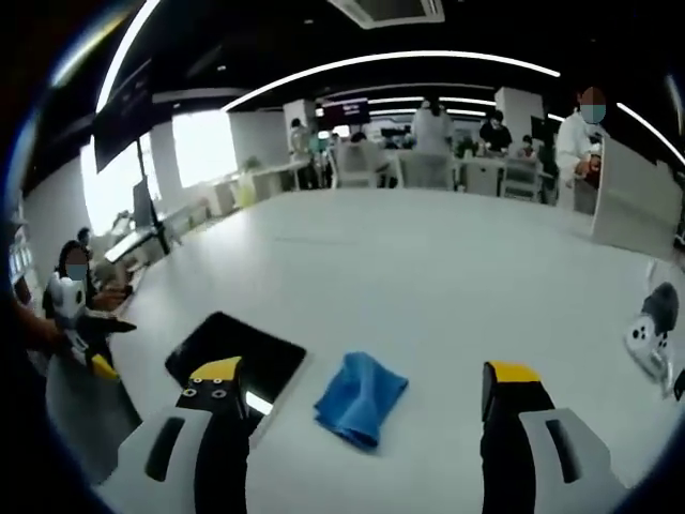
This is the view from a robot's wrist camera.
the point at (361, 176) or the point at (458, 155) in front:
point at (361, 176)
depth reading for the point at (416, 208) (metres):
0.77
the point at (297, 321) depth (metres):
0.34
depth to the point at (430, 304) (metres):
0.35
